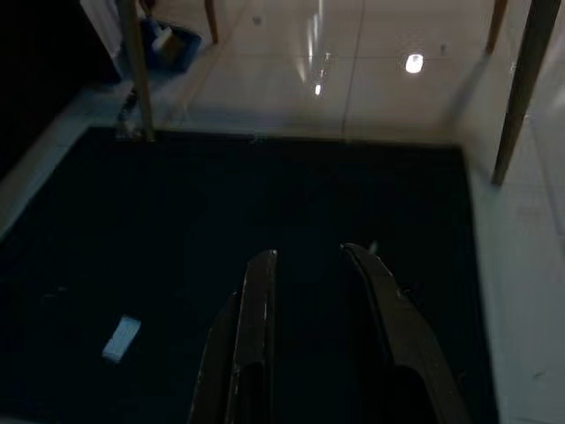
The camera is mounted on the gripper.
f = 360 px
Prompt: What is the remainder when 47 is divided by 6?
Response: The remainder is 5.

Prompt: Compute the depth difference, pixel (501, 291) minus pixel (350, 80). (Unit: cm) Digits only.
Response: -48.6

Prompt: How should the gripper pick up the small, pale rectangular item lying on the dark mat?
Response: It should approach slowly from above and close gently on the item's narrow sides.

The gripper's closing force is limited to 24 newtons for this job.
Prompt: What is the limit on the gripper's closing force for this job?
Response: The closing force is limited to 24 newtons.

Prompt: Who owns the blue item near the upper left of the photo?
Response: The photo cannot show that.

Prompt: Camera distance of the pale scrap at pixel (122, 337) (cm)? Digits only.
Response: 84.1

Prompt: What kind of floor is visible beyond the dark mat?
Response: The floor beyond the mat is pale, shiny and tiled.

